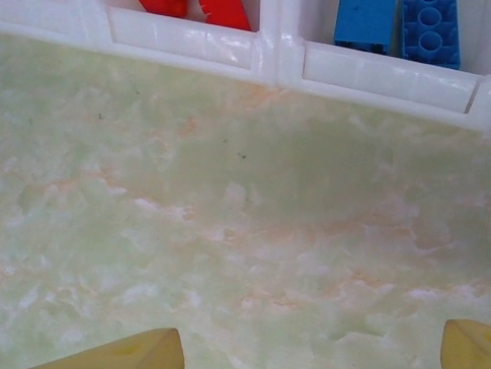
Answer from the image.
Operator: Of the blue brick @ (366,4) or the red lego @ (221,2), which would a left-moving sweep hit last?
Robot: the red lego
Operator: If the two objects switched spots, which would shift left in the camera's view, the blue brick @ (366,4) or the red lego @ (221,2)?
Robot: the blue brick
